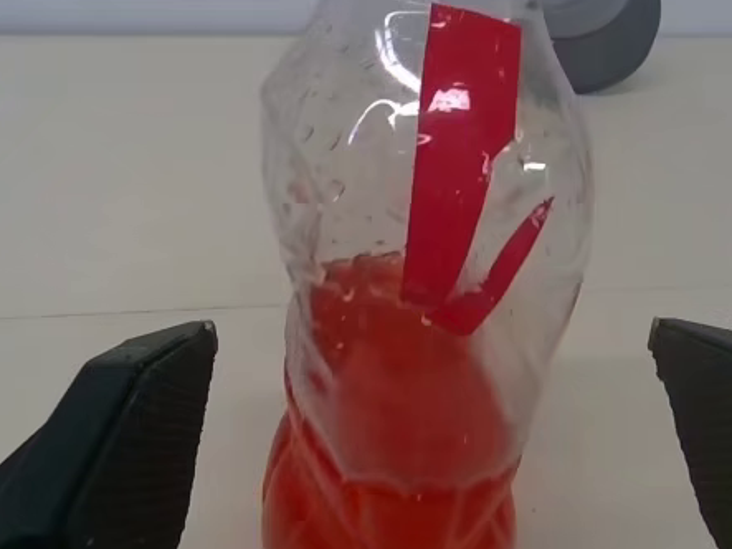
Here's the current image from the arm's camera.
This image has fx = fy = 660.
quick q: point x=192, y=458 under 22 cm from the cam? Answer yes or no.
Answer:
Yes
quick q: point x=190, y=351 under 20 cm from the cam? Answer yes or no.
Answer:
Yes
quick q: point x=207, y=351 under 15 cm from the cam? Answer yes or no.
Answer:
Yes
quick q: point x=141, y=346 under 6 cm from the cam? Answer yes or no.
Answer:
No
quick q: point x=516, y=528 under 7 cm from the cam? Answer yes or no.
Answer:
No
